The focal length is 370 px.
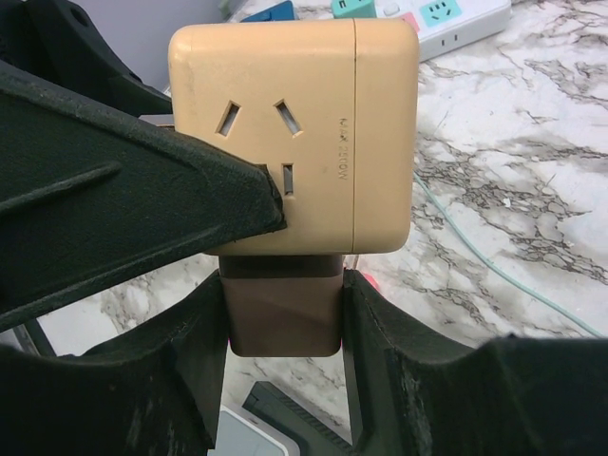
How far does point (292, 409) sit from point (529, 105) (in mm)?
336

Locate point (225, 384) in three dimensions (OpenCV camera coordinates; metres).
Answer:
(-0.074, 0.139, 0.336)

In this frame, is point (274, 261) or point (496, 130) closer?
point (274, 261)

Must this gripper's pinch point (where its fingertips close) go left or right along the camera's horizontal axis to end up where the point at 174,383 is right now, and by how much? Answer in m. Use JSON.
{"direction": "left", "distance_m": 0.022}

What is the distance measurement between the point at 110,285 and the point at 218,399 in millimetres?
53

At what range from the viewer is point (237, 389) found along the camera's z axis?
33.0 centimetres

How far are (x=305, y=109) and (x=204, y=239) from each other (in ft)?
0.12

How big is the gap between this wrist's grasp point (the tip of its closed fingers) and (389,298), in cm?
18.6

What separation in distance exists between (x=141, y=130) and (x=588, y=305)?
311mm

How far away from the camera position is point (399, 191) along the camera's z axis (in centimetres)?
9.3

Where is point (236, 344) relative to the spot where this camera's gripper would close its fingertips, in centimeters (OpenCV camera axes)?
(-1.8, 2.0, -2.1)

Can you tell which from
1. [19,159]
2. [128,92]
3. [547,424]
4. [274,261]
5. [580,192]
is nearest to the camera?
[547,424]

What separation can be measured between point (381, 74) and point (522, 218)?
0.27m

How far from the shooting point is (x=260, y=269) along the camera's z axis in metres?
0.12

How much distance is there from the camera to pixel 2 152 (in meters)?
0.08

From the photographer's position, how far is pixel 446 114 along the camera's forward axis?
363 millimetres

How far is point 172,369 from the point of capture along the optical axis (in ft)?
0.25

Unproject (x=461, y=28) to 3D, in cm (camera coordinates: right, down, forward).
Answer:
(15.3, -20.0, 36.4)

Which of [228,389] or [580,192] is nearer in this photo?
[580,192]

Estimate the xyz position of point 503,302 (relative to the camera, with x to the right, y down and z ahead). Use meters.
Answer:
(0.150, 0.055, 0.283)

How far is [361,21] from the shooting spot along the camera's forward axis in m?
0.09

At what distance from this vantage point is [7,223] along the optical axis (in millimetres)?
81

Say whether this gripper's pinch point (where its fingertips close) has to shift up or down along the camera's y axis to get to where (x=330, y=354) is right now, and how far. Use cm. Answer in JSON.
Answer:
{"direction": "down", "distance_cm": 2.3}

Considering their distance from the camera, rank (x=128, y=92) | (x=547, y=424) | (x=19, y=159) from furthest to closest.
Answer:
(x=128, y=92), (x=19, y=159), (x=547, y=424)

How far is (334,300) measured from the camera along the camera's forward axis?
122 millimetres

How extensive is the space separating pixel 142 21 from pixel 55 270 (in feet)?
1.82

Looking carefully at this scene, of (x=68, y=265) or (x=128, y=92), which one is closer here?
(x=68, y=265)
